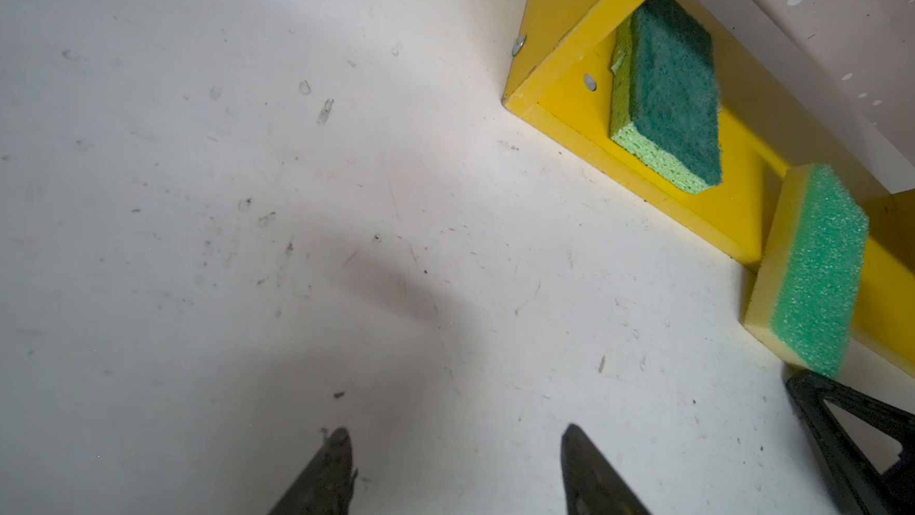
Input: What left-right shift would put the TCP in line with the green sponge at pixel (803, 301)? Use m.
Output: Should be 0.214 meters to the right.
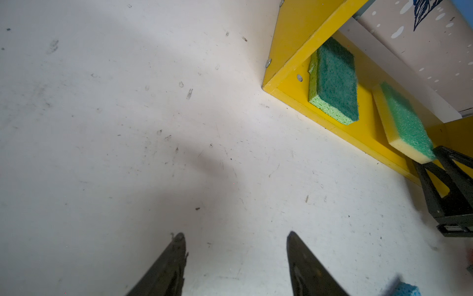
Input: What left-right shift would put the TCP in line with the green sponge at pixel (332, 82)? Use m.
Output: Should be 0.121 meters to the right.
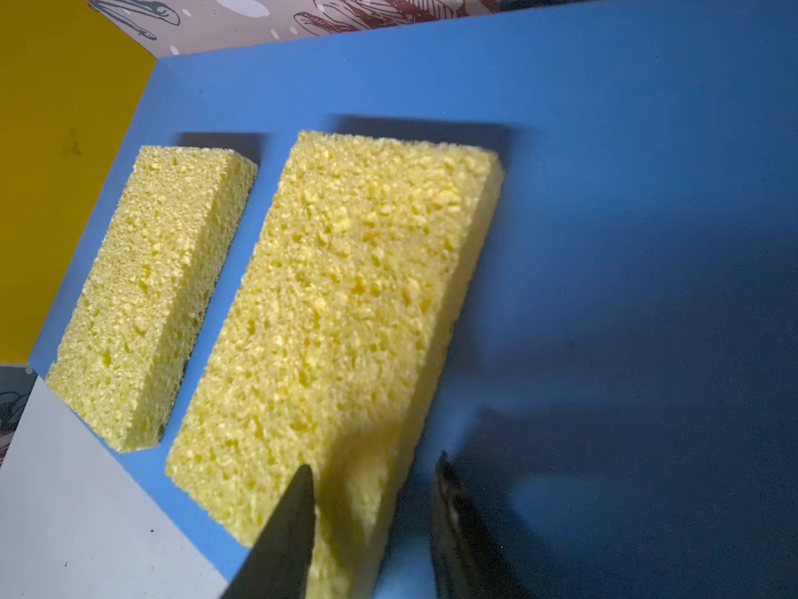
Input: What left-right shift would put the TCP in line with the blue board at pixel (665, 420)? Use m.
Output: Should be 0.063 meters to the right.
